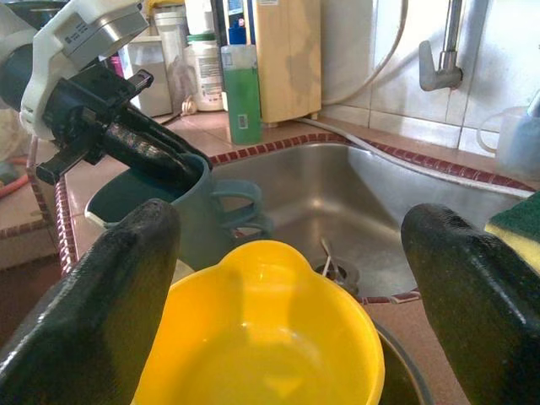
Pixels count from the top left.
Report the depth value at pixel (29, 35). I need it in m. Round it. 0.22m
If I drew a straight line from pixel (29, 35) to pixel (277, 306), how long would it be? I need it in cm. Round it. 24cm
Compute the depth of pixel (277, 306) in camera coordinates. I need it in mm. 192mm
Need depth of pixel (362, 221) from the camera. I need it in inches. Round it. 25in
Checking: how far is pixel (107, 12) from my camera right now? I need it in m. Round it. 0.19m
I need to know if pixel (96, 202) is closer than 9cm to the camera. nope
